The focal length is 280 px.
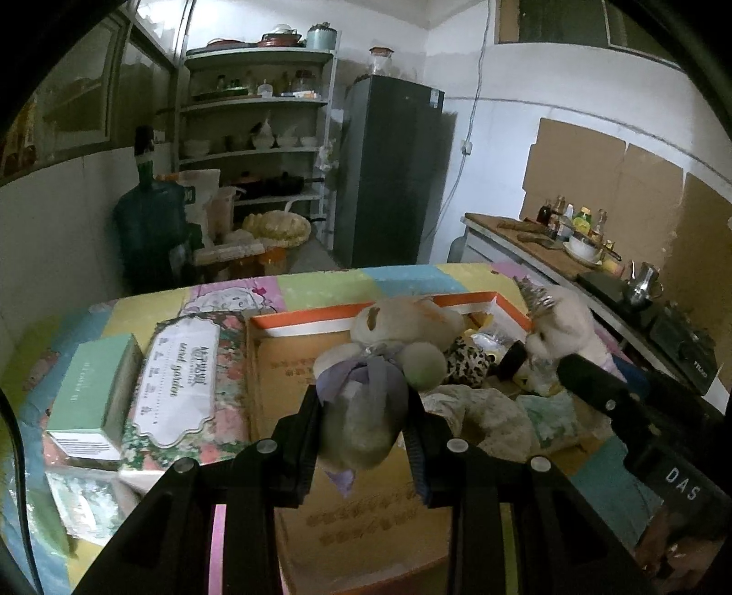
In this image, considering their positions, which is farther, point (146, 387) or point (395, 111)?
point (395, 111)

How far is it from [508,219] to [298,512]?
1.37 metres

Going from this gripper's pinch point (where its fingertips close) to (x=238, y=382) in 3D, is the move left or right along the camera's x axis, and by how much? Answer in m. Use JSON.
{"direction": "left", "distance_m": 0.079}

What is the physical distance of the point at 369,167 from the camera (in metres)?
1.63

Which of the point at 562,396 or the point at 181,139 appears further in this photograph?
the point at 181,139

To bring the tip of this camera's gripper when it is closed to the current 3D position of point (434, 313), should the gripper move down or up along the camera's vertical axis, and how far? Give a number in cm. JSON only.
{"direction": "up", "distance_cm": 3.7}

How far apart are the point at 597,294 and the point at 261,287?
2.984 feet

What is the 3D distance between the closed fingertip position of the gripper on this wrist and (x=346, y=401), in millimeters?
39

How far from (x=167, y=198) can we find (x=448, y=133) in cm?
195.7

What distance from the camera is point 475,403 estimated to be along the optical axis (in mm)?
191

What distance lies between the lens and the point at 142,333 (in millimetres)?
251

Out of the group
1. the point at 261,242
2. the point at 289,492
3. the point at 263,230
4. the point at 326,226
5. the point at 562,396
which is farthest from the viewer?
the point at 326,226

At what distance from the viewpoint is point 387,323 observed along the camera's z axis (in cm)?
12.0

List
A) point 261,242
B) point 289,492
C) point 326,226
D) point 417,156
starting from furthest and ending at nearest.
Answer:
1. point 326,226
2. point 417,156
3. point 261,242
4. point 289,492

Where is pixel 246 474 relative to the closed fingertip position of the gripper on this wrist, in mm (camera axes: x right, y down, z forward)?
(-31, 6, -70)

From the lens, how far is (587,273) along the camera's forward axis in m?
0.73

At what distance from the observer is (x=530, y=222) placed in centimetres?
112.8

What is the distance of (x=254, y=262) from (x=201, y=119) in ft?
4.74

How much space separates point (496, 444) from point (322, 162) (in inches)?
73.08

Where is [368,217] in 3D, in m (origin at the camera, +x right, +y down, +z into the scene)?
(0.031, -0.701, 1.852)

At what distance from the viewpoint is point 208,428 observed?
12.5 cm

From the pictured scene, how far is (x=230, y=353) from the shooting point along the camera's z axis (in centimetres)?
17.7

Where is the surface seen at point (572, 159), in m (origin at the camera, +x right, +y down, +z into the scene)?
(1.064, -0.814, 0.961)

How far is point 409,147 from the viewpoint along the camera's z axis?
1627 millimetres

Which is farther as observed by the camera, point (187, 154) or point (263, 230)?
point (187, 154)

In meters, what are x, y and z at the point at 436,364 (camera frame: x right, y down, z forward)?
(0.028, 0.017, 0.105)

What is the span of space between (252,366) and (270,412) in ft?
0.14
